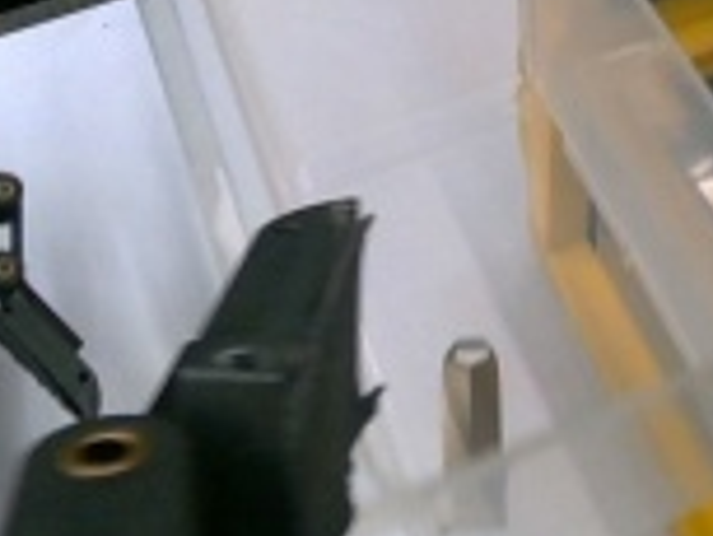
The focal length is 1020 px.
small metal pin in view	1
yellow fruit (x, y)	yellow fruit not found
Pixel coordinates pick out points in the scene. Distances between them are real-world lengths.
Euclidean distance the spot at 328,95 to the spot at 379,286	14.6 centimetres
